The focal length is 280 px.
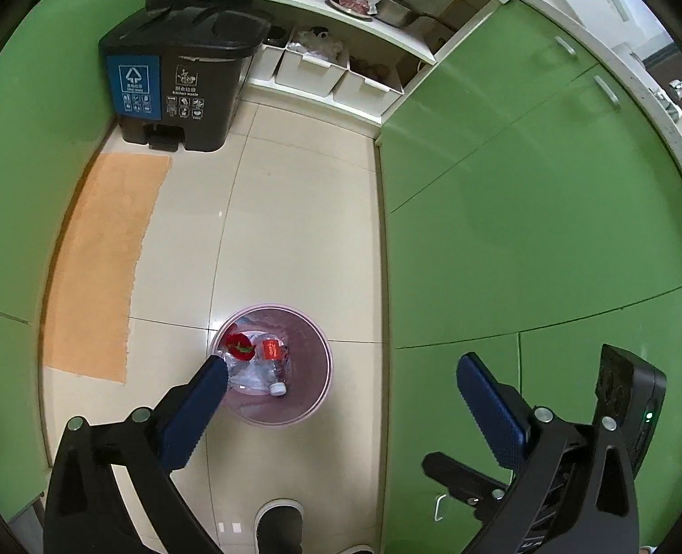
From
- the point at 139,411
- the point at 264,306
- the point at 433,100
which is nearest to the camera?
the point at 139,411

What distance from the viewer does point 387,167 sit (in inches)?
33.44

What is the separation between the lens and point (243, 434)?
1.734ft

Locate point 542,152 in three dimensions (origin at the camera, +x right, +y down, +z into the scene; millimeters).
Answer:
(352, -219, 348)

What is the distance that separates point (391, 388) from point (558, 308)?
18.60 inches

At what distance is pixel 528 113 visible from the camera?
36.5 centimetres

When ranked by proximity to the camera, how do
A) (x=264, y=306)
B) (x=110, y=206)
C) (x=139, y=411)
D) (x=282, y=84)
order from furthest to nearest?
1. (x=282, y=84)
2. (x=110, y=206)
3. (x=264, y=306)
4. (x=139, y=411)

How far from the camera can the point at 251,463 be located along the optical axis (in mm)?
512

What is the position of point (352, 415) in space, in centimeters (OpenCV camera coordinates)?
(3.0, 36.1, 65.4)

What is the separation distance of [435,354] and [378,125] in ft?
2.712

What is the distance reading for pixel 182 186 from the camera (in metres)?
0.622

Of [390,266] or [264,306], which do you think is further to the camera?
[390,266]

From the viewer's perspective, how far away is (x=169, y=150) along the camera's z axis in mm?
624

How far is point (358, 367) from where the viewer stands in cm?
70.2

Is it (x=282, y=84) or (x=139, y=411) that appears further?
(x=282, y=84)

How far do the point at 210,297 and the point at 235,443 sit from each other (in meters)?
0.349

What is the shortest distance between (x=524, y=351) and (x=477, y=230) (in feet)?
0.821

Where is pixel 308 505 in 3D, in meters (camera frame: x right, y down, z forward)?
(-0.084, 0.590, 0.525)

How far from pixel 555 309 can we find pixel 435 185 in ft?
1.376

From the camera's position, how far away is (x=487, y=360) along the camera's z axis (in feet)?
1.397

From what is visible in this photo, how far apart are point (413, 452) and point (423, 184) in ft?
2.192

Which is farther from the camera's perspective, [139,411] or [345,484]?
[345,484]

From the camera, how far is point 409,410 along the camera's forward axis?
1.926 ft
